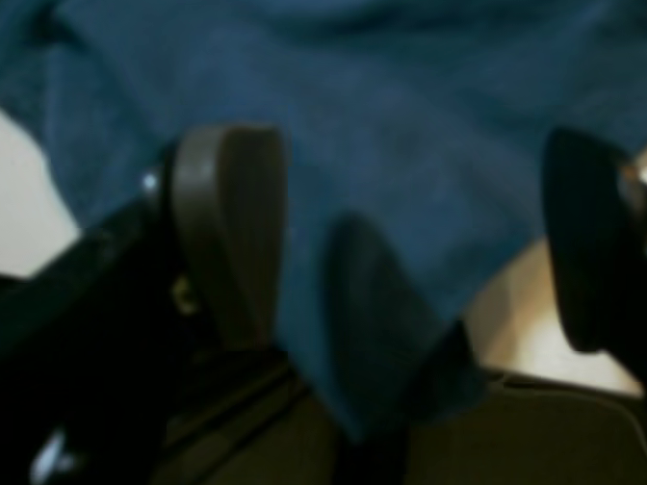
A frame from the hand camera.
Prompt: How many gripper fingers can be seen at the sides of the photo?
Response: Two

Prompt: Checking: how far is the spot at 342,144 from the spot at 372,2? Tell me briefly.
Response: ~4 centimetres

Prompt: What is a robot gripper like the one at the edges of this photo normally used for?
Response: It is used for grasping and moving objects.

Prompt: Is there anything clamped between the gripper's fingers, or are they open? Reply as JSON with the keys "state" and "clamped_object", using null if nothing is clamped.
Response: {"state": "open", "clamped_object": null}

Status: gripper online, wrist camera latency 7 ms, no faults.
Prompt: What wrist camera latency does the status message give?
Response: 7 ms

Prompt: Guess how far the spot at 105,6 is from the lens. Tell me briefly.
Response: Roughly 17 centimetres.

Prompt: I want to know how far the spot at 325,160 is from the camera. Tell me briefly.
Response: Around 15 centimetres.

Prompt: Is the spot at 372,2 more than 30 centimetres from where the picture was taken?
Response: no

